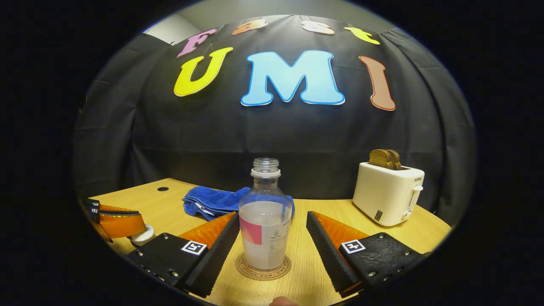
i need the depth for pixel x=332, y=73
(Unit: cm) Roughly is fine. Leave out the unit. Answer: 38
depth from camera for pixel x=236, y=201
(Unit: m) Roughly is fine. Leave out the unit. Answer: 0.34
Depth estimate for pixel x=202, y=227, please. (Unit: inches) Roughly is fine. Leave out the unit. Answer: 4
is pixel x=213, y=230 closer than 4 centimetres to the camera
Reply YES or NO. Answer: NO
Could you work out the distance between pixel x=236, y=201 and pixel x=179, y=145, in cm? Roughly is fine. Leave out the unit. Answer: 44
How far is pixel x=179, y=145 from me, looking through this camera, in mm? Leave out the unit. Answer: 531
